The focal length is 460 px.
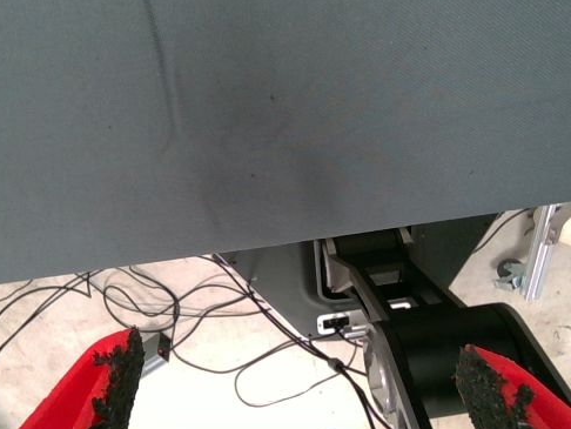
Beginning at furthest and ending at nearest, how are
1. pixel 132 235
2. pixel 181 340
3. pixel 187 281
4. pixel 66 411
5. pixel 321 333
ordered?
pixel 181 340, pixel 187 281, pixel 321 333, pixel 132 235, pixel 66 411

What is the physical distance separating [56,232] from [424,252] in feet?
2.846

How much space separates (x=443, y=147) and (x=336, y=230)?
0.069 m

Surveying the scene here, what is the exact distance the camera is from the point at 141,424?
5.316 feet

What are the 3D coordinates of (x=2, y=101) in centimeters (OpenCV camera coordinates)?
(-12.5, -5.0, 19.6)

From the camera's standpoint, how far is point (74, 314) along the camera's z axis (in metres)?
1.338

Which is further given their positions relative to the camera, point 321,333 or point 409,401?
point 321,333

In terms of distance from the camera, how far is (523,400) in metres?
0.076

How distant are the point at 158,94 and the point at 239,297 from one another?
1.219m

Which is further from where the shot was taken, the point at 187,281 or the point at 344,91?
the point at 187,281

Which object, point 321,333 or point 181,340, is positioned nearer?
point 321,333

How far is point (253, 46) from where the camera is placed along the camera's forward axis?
0.659 ft

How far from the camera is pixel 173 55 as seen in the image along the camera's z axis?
7.79 inches

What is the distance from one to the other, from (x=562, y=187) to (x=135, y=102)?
22.6cm

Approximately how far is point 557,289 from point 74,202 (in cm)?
165.2

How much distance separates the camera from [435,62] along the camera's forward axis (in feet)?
0.705

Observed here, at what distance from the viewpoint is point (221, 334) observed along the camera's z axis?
1446mm

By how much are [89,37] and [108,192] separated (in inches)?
2.83

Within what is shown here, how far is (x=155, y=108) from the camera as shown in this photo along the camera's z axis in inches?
8.17

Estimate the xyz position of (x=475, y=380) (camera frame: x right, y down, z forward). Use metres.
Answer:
(0.037, 0.033, 0.090)

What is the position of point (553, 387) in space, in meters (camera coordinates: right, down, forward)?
(0.262, 0.169, 0.448)

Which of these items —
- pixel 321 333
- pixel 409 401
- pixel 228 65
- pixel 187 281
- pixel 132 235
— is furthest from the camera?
pixel 187 281

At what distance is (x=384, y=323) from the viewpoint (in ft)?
1.818
